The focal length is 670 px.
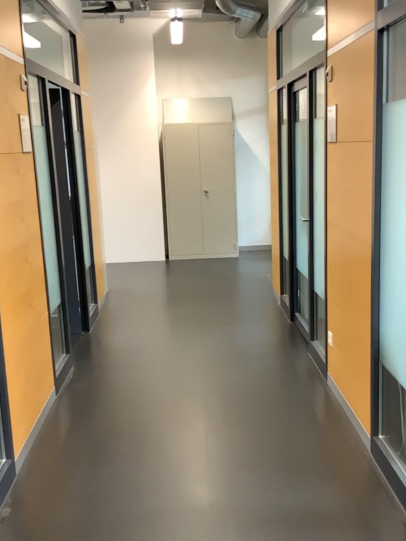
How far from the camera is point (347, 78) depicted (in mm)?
3606

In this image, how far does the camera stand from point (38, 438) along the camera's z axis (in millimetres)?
3754

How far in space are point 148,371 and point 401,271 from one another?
226 cm

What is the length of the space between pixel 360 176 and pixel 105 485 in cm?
204

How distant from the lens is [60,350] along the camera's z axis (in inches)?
185

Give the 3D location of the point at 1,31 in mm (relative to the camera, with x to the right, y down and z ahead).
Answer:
(-992, -1174, 3338)

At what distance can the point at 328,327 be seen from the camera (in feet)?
13.9

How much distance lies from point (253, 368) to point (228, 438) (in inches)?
43.3

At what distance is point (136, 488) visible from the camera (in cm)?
317

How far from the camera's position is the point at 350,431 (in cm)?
364

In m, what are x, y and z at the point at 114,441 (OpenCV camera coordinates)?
(-0.49, 0.94, 3.70)

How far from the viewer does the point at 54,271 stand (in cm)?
466

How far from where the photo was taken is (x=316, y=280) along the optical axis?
15.4 feet

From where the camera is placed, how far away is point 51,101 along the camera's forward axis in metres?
4.76

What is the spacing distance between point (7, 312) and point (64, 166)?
1.92 meters

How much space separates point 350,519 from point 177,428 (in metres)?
1.27

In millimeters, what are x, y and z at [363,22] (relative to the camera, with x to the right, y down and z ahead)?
(814, -1260, 3380)
